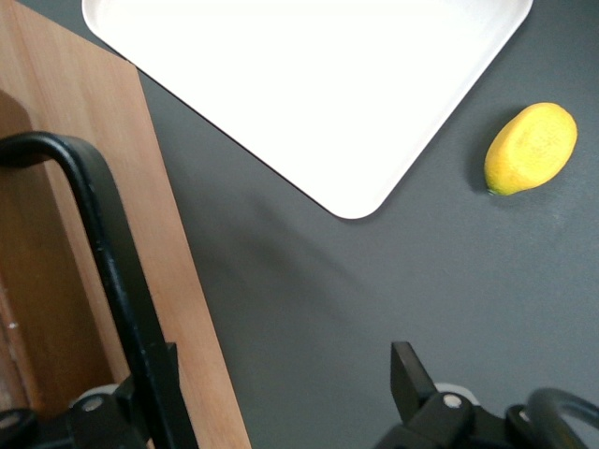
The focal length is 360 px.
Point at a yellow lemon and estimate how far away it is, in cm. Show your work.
Position in the image: (529, 152)
Endpoints: (504, 127), (553, 176)
Span in the image = sqrt((553 - 504)^2 + (176 - 127)^2) = 69 px
True span: about 5.6 cm
Distance = focal length * true span / span in the image = 360 * 5.6 / 69 = 29.2 cm
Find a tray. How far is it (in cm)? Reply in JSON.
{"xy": [335, 91], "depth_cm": 35.0}
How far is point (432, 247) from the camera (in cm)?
35.6
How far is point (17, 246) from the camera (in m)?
0.122
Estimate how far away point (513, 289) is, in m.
0.348
